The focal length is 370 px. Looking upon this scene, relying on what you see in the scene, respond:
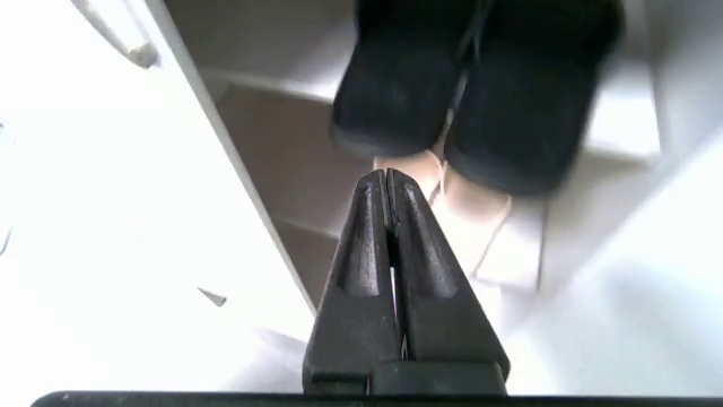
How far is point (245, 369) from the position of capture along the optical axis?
2.676ft

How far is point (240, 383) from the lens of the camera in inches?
31.53

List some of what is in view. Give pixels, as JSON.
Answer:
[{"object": "black slippers", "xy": [475, 78]}]

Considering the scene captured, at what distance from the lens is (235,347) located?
2.752 ft

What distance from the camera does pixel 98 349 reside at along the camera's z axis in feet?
2.83
